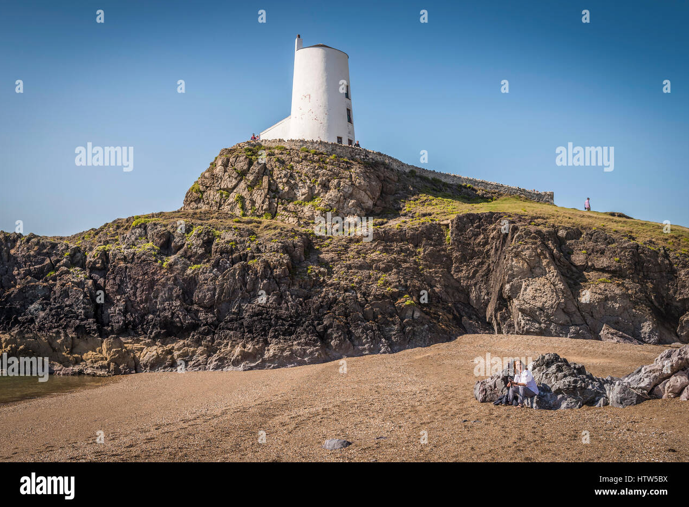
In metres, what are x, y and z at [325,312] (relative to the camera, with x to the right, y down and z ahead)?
(-0.97, 3.02, 24.79)

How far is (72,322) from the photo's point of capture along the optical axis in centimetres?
2525

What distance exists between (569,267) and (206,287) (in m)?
20.0

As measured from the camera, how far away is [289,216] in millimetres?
33455

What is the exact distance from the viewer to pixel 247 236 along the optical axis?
28.0m

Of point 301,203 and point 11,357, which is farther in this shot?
point 301,203

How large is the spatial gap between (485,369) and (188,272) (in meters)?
16.0

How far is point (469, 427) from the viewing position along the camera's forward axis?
36.5 feet

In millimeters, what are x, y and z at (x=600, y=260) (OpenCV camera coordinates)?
(14427, 406, 27370)

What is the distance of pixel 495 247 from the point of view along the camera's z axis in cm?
2912

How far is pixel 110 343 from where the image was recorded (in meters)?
24.4

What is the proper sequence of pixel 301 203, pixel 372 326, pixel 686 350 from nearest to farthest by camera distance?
pixel 686 350 < pixel 372 326 < pixel 301 203

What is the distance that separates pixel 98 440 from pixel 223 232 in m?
16.5

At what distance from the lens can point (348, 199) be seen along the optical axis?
3402 cm

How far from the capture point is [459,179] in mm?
40780

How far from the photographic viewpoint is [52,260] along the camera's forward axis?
2811cm

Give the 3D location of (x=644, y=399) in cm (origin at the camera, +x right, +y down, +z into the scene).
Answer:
(724, 354, 1173)

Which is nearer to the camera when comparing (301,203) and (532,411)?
(532,411)

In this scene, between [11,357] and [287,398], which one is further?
[11,357]

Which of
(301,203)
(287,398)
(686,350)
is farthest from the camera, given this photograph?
(301,203)

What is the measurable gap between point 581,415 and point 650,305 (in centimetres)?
1766

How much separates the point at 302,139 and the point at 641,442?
32.6 meters

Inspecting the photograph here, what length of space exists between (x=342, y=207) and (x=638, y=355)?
1969 centimetres
